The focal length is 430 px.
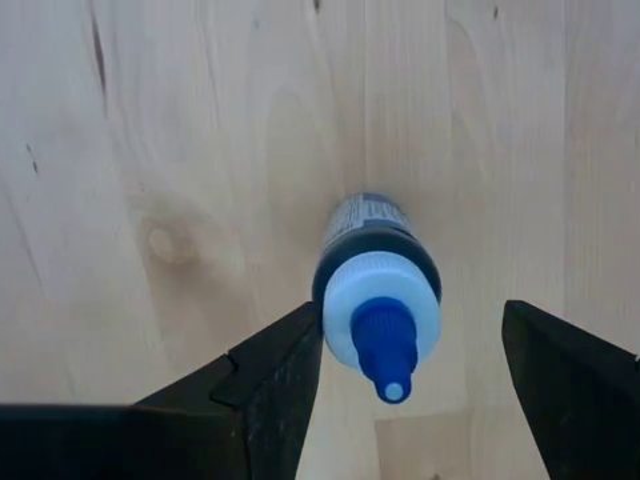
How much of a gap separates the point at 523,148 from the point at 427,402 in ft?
0.44

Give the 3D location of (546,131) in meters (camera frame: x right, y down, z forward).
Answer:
(0.104, -0.050, 0.190)

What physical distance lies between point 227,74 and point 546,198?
0.508 ft

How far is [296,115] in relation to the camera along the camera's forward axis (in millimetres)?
191

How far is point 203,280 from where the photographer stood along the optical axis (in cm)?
20.7

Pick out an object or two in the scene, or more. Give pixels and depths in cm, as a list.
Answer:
- blue-tipped bottle (378, 292): 9.8 cm

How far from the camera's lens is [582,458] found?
0.221 feet

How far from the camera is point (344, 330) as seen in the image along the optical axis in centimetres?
9.9

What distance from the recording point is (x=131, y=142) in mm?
195

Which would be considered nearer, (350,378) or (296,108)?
(296,108)

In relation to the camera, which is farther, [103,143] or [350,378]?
[350,378]

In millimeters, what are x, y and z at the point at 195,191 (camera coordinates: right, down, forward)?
(-55, -22, 198)

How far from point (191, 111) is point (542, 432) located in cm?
17.5

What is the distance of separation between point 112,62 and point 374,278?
6.19 inches

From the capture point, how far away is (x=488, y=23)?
18.1 cm

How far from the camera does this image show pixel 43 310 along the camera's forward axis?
0.21 metres

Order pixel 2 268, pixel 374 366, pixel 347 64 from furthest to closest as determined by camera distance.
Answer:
pixel 2 268 → pixel 347 64 → pixel 374 366

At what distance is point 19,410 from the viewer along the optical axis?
3.9cm
